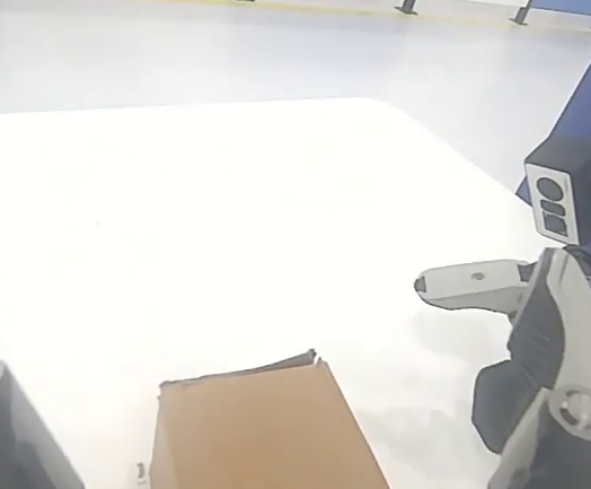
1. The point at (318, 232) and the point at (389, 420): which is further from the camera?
the point at (318, 232)
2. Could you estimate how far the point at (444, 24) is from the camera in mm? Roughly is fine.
around 4015 millimeters
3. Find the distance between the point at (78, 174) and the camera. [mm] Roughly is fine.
around 463 millimeters
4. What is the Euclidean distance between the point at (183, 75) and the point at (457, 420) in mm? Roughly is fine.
around 2176 millimeters
